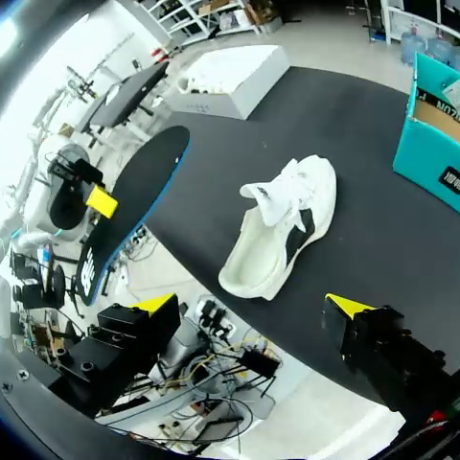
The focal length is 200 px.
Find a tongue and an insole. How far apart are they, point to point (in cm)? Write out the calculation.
Tongue: pixel (273, 203), depth ≈ 26.4 cm
Insole: pixel (143, 179), depth ≈ 19.1 cm
Gap in the image plane ≈ 14.6 cm
Depth gap = 26.4 − 19.1 = 7.3 cm
Straight-line distance = √(gap in the image plane² + depth gap²) = √(14.6² + 7.3²) = 16.3 cm
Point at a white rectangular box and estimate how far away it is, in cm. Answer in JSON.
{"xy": [239, 76], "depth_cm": 44.6}
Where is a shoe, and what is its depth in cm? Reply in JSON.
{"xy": [290, 218], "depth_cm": 29.6}
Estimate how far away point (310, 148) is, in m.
0.418
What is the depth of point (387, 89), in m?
0.379
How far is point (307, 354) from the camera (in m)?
0.308
